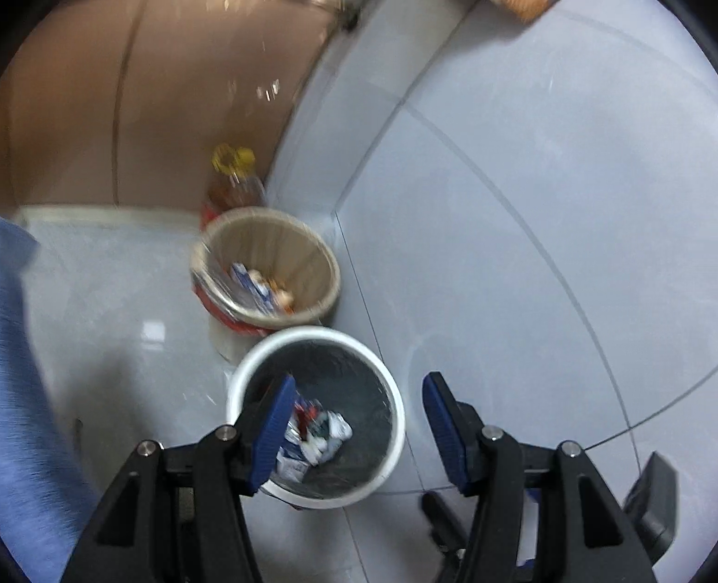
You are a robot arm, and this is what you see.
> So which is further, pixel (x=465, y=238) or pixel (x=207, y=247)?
pixel (x=207, y=247)
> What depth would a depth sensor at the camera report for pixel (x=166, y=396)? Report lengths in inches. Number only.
19.6
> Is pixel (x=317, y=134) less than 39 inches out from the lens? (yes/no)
yes
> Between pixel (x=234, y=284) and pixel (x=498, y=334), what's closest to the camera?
pixel (x=498, y=334)
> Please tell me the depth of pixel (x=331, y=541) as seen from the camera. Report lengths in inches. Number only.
17.7
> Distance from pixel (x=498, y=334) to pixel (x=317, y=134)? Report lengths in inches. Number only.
18.3
